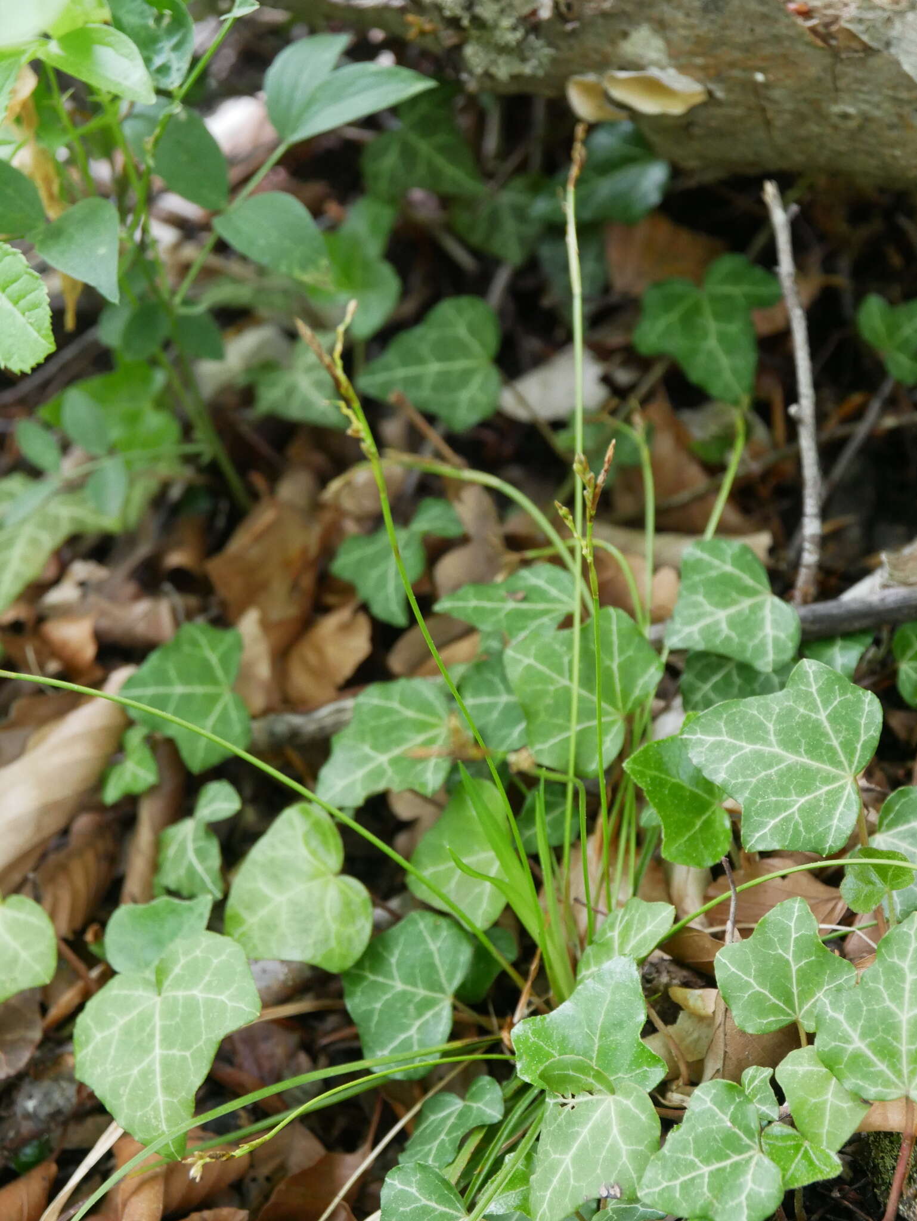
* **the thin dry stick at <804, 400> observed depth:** 34cm
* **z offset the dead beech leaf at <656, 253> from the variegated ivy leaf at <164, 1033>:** 13cm
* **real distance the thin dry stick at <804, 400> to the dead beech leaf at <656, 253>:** 11cm
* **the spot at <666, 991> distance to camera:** 30cm
